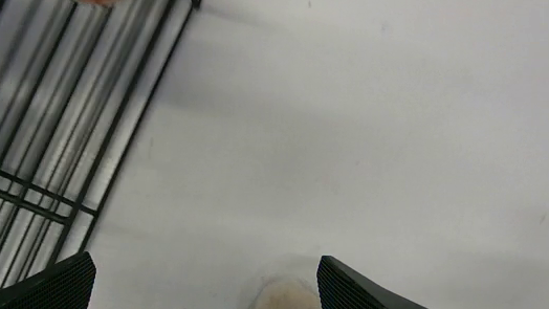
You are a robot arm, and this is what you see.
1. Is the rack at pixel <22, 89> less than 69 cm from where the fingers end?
Yes.
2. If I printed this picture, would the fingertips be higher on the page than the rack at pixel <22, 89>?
No.
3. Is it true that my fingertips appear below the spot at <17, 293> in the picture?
No.
